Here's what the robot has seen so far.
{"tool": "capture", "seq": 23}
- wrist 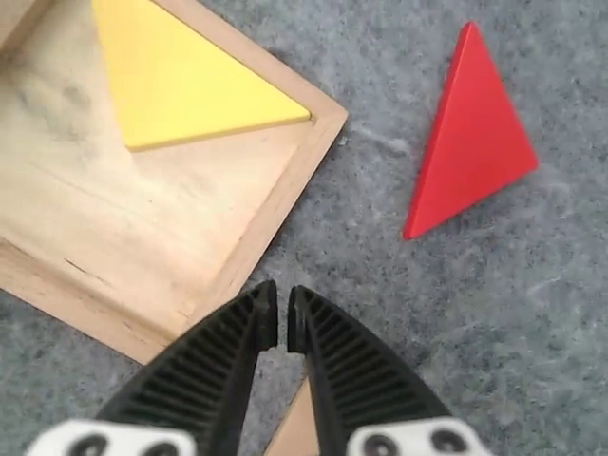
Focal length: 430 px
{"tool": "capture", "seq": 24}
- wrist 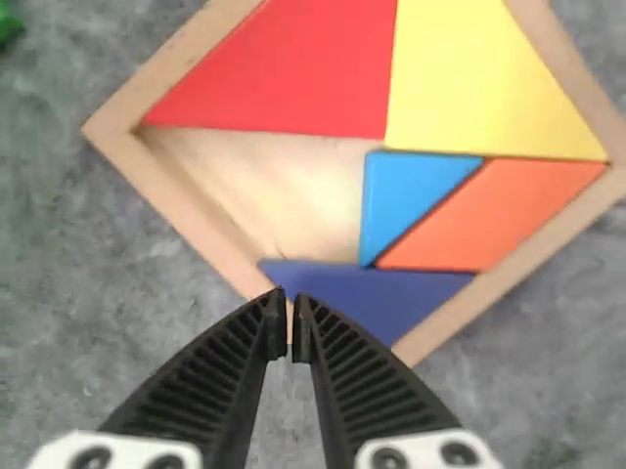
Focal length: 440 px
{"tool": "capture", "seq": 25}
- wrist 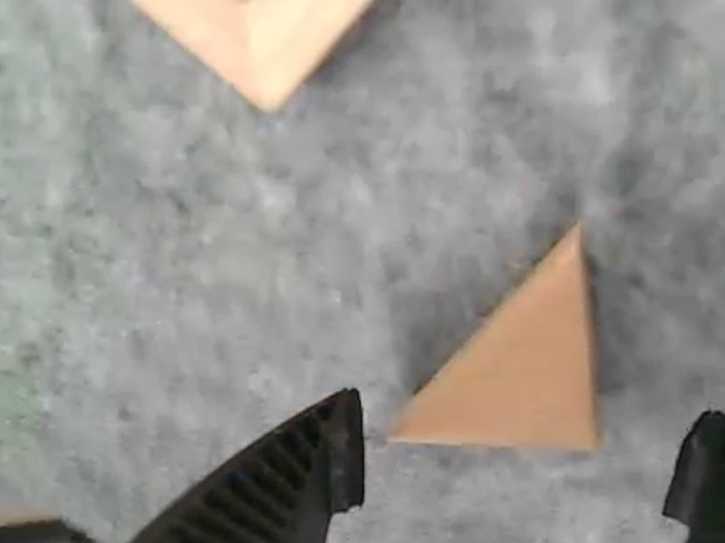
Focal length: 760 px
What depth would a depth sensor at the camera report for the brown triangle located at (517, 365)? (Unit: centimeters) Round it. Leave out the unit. 11
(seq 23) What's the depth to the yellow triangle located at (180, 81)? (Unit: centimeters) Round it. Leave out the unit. 16
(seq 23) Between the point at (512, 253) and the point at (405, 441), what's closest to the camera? point at (405, 441)
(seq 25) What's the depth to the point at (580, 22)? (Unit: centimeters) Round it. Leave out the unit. 9
